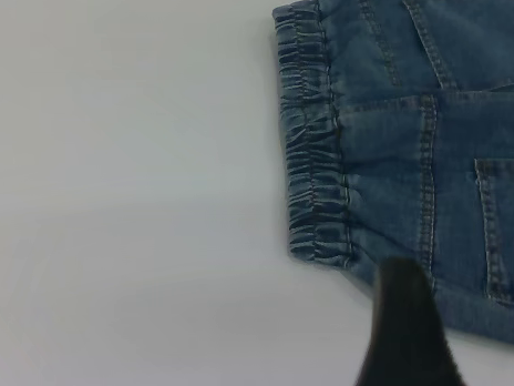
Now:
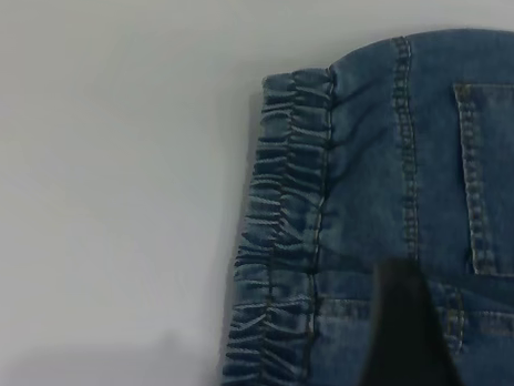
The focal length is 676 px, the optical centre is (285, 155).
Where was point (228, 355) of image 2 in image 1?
[288, 158]
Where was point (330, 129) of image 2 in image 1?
[323, 31]
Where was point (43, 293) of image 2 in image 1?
[164, 154]
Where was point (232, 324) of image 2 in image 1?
[286, 140]
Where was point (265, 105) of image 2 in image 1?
[276, 23]
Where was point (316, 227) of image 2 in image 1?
[327, 83]
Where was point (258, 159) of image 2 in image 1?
[280, 55]
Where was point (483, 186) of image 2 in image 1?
[438, 48]
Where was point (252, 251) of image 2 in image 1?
[289, 104]
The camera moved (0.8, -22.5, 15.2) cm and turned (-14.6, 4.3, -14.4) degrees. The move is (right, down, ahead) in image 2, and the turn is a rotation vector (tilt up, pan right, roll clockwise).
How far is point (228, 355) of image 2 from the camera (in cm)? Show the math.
Same point in image 1: (288, 158)
Lens distortion: small
Without the rotation = (288, 158) rotated by (14.6, -4.3, 14.4) degrees = (258, -22)
Parallax in y = -22 − 355 = -377 px
Pixels from centre = -22 − 155 = -177 px
Depth = (focal length × move down − pixels from centre × move ahead) / parallax = (676 × (-22.5) − (-177) × 15.2) / (-377) = (-15210 − (-2690.4)) / (-377) = -12519.6 / (-377) = 33.2 cm
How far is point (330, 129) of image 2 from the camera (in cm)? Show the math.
Same point in image 1: (323, 31)
Lens distortion: small
Without the rotation = (323, 31) rotated by (14.6, -4.3, 14.4) degrees = (328, -149)
Parallax in y = -149 − 129 = -278 px
Pixels from centre = -149 − 155 = -304 px
Depth = (focal length × move down − pixels from centre × move ahead) / parallax = (676 × (-22.5) − (-304) × 15.2) / (-278) = (-15210 − (-4620.8)) / (-278) = -10589.2 / (-278) = 38.1 cm
